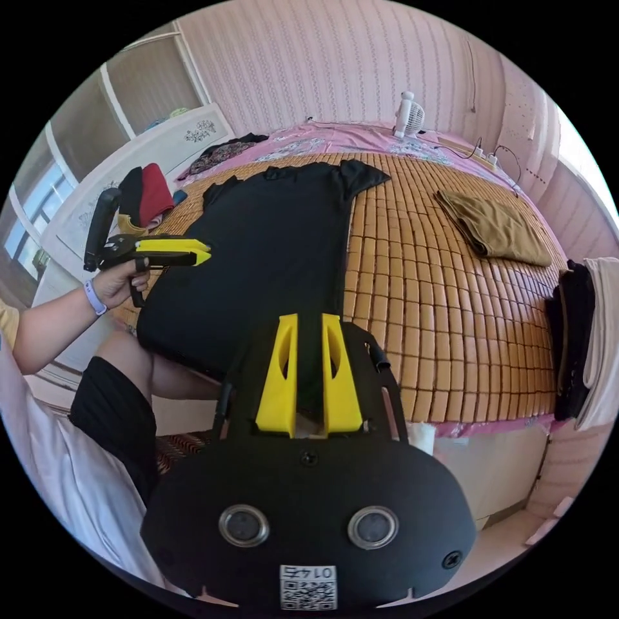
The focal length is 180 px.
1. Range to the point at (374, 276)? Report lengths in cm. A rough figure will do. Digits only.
29
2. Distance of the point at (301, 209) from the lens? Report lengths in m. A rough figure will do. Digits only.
0.40
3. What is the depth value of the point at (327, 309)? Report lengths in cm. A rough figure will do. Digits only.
27
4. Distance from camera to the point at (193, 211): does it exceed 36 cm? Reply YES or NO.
YES
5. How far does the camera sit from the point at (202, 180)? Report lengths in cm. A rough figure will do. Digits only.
77
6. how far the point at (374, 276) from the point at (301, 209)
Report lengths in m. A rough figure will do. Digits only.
0.26
